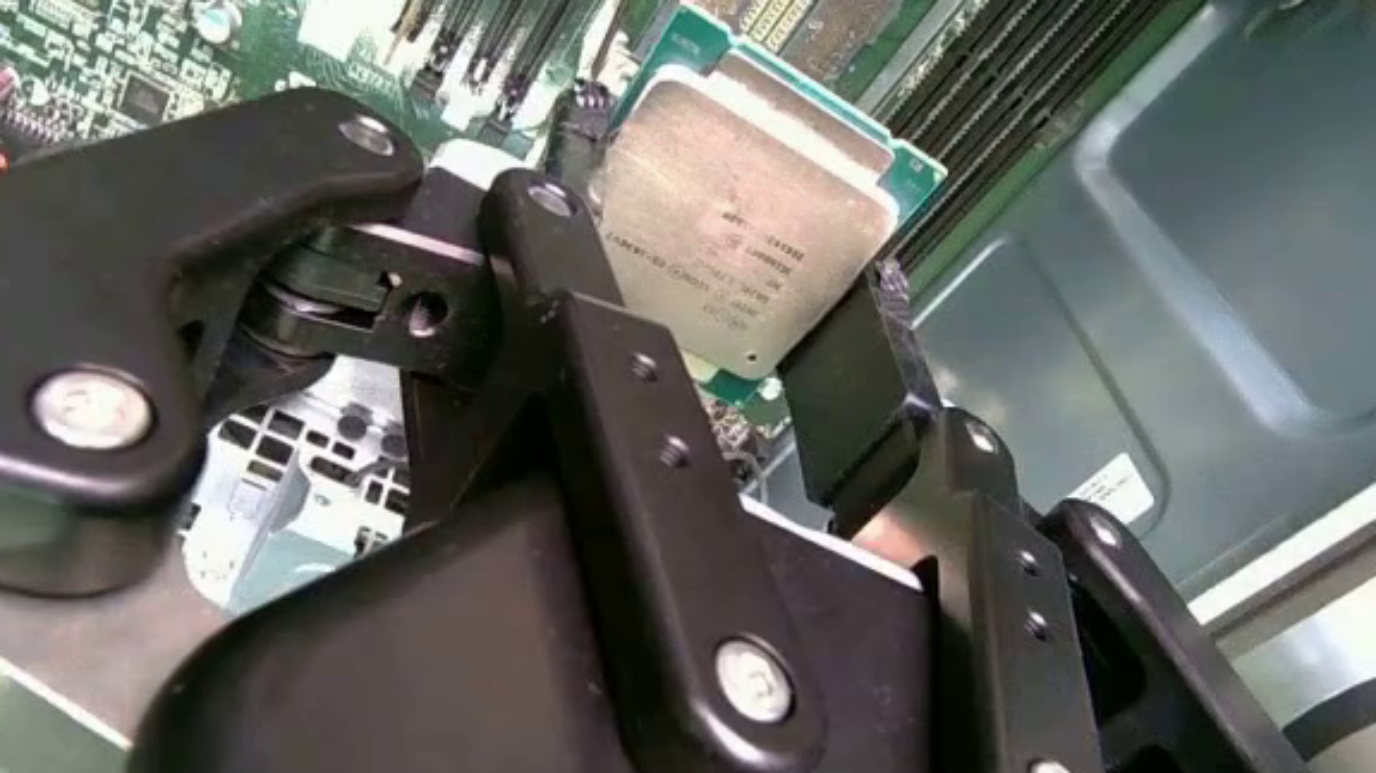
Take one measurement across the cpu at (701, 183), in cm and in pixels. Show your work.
Actual size ≈ 4.4 cm
Opposite edges: (616, 127), (850, 281)
Size in the image = √((850 - 616)² + (281 - 127)²) = 280 px
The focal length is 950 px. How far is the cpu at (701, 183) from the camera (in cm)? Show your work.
Distance = focal length · actual size / size in the image = 950 · 4.4 / 280 = 14.9 cm
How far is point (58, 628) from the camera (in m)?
0.062
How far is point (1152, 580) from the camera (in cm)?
12.0
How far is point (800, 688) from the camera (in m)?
0.069
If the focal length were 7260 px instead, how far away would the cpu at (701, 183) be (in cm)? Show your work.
Distance = focal length · actual size / size in the image = 7260 · 4.4 / 280 = 114.1 cm
